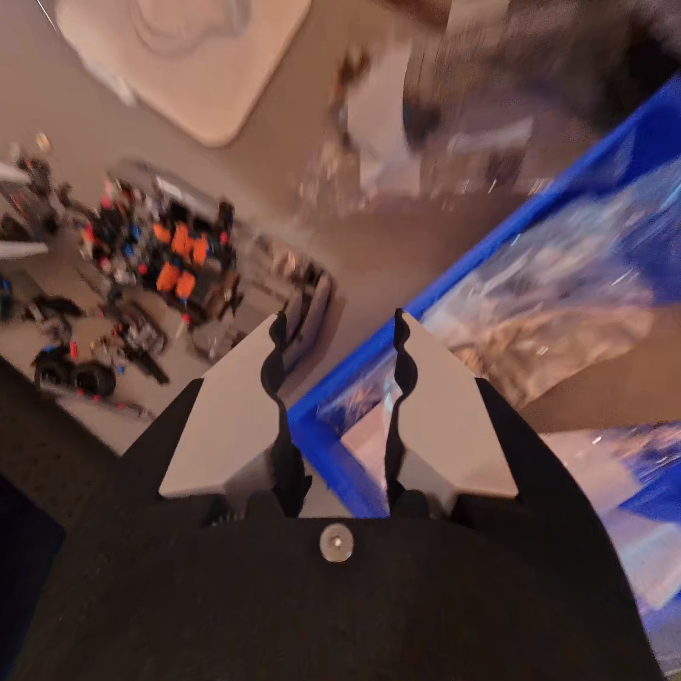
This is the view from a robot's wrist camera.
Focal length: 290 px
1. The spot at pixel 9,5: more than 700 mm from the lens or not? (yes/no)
no
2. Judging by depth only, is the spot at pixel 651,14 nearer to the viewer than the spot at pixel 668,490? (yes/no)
yes
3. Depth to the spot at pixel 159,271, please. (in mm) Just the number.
265
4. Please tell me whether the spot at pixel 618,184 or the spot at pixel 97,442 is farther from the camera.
spot at pixel 97,442
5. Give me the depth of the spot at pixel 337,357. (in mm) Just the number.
276
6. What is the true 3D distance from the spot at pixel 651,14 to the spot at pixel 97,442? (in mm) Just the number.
549
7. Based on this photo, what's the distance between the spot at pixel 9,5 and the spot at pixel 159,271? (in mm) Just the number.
331
